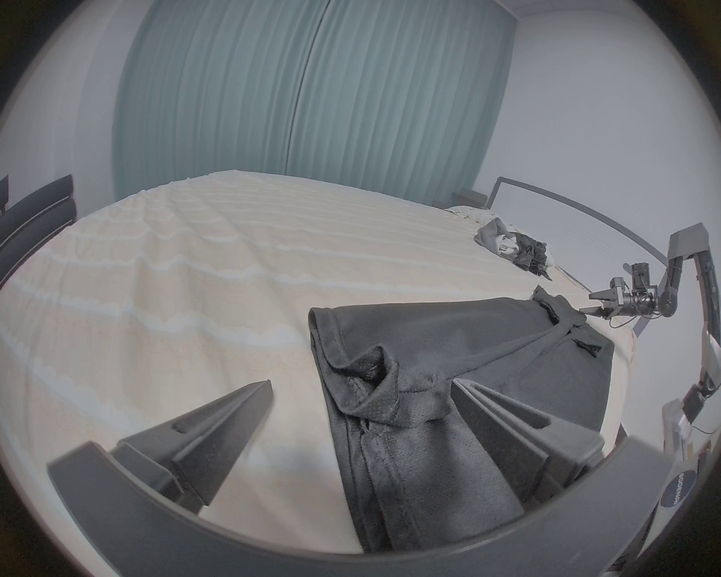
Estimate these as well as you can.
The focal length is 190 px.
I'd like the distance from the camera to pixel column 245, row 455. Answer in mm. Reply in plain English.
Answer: The z-distance from the camera to pixel column 245, row 455 is 67 mm.
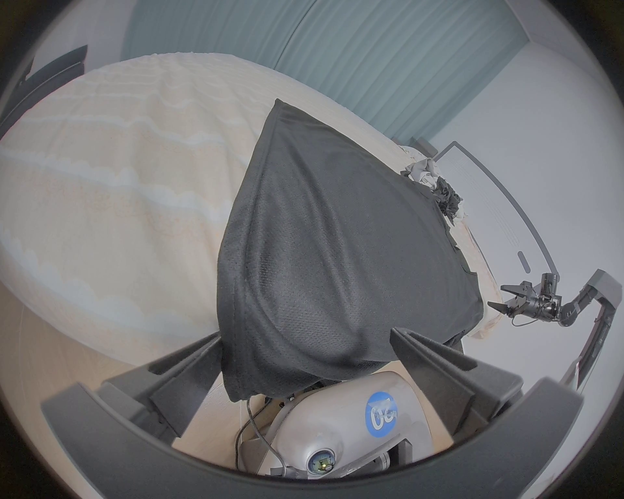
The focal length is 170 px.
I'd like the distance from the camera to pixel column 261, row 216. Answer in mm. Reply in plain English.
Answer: The z-distance from the camera to pixel column 261, row 216 is 120 mm.
